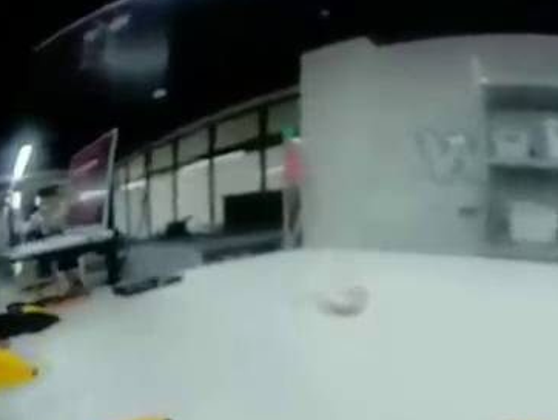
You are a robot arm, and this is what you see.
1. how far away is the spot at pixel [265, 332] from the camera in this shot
Roughly 38.4 centimetres from the viewpoint.
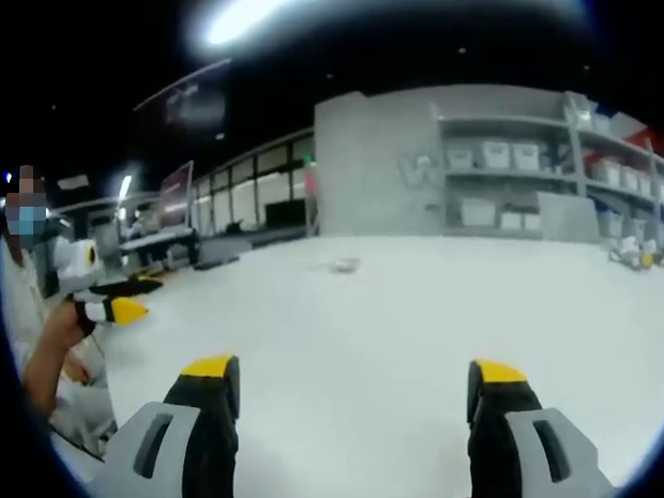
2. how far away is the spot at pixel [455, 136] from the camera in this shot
Roughly 244.4 centimetres from the viewpoint.
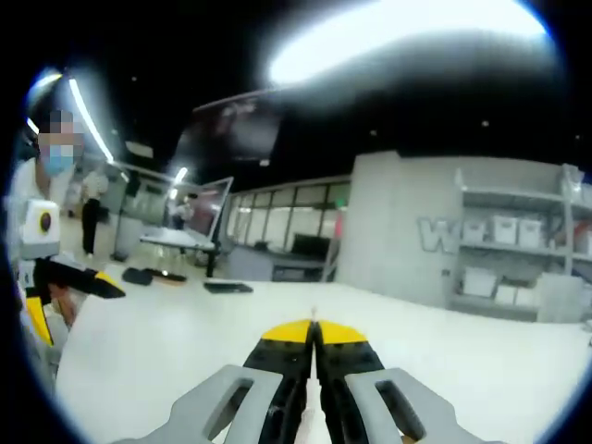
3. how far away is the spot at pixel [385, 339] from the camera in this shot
Roughly 40.8 centimetres from the viewpoint.
